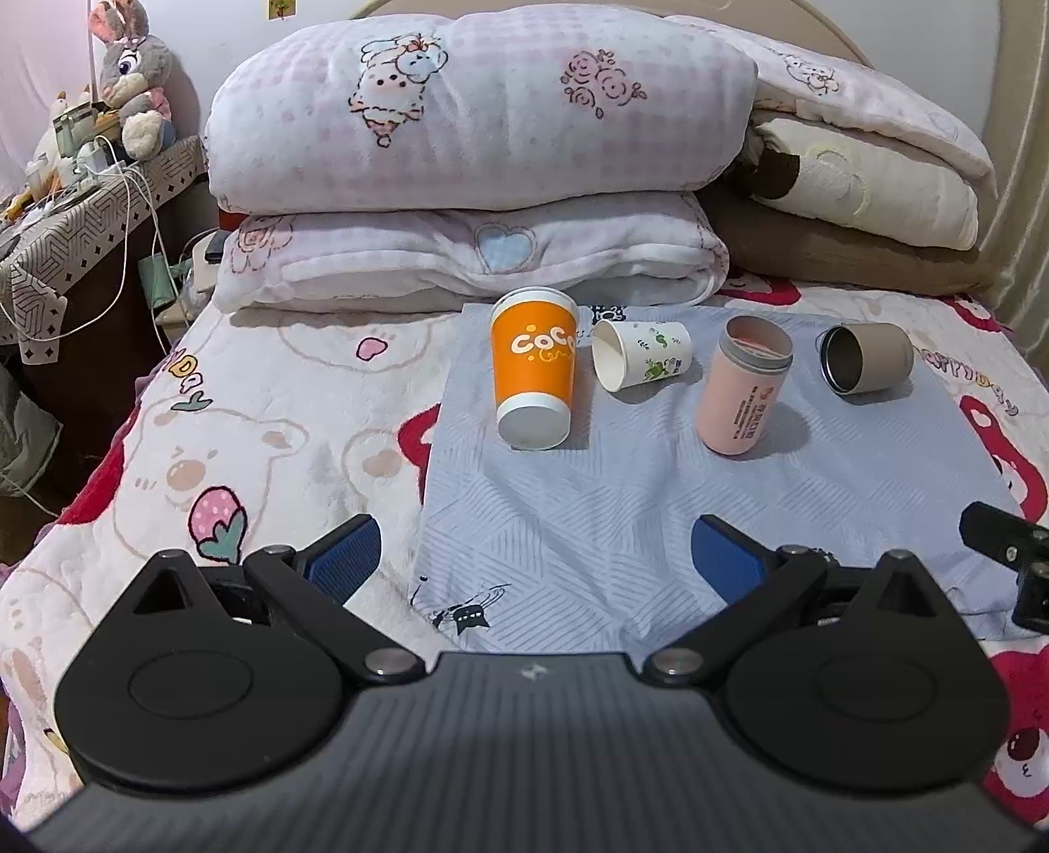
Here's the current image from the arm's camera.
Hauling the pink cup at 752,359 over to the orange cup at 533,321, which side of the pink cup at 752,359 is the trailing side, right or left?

right

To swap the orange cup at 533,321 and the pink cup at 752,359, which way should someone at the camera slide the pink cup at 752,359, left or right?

left

